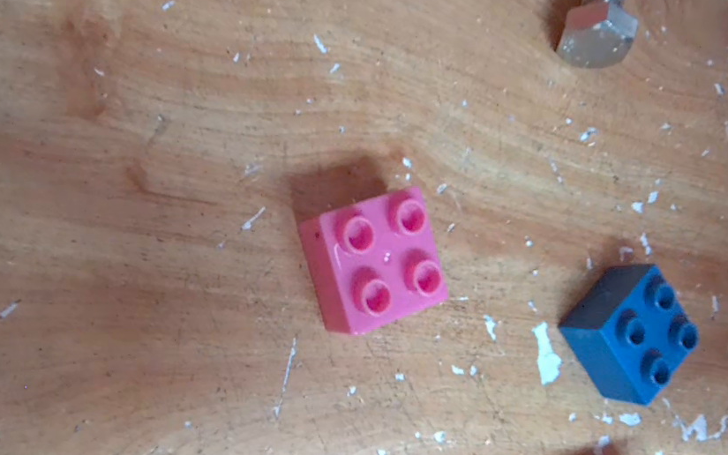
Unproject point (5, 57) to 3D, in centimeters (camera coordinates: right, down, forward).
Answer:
(-8.9, -3.9, 14.5)

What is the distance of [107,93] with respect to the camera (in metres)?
0.155

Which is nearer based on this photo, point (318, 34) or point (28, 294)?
point (28, 294)

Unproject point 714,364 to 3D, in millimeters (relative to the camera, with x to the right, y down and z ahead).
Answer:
(135, 51, 239)

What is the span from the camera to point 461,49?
203 millimetres

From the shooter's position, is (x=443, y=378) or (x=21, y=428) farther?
(x=443, y=378)

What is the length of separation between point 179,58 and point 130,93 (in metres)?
0.016

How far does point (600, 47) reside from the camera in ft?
0.688

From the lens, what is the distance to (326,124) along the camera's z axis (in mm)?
180

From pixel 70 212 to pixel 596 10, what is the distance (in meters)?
0.169

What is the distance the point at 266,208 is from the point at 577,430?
13.1 cm

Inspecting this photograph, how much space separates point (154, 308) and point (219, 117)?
0.052m

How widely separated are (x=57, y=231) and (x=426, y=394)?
115 mm

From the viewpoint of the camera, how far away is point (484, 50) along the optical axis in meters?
0.207

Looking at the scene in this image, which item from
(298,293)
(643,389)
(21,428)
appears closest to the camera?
(21,428)

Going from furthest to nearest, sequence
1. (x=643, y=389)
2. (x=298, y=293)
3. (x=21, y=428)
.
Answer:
(x=643, y=389)
(x=298, y=293)
(x=21, y=428)

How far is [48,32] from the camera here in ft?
0.493

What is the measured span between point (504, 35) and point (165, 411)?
0.510 feet

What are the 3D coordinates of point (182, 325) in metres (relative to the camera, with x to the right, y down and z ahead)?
(-0.050, 0.025, 0.155)

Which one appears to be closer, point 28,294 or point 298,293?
point 28,294

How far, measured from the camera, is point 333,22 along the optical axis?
7.26 inches

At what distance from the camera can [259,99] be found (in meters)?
0.172

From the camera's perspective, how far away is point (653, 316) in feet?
0.661
